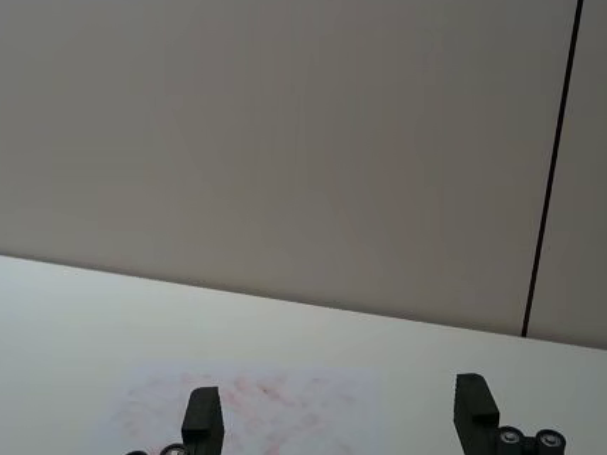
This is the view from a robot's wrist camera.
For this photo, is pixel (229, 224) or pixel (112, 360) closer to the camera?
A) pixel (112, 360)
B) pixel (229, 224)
A) pixel (112, 360)
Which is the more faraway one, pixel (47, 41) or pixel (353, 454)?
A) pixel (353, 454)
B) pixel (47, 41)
B) pixel (47, 41)
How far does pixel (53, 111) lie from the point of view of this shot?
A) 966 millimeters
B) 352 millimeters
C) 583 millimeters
C) 583 millimeters
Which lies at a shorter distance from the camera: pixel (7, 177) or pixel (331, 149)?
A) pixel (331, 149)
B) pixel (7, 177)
A) pixel (331, 149)
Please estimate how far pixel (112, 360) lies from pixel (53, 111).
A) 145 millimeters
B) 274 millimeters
B) 274 millimeters
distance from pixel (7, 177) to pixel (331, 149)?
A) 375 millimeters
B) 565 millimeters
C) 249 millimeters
A) 375 millimeters
